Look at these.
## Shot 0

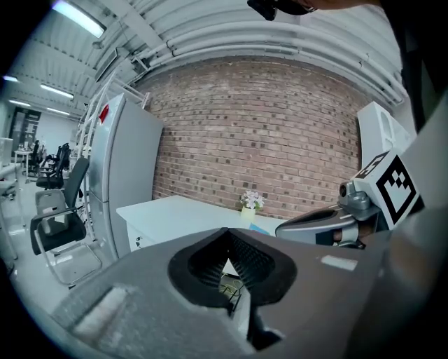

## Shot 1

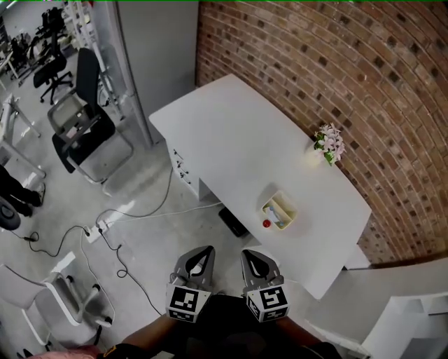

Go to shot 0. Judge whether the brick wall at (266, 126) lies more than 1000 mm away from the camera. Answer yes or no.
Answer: no
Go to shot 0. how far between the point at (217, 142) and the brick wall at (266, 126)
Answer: roughly 449 mm
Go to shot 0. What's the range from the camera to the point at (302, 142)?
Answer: roughly 754 mm
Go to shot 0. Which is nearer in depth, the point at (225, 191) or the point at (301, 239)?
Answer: the point at (301, 239)
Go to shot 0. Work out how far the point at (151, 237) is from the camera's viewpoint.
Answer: roughly 338 mm
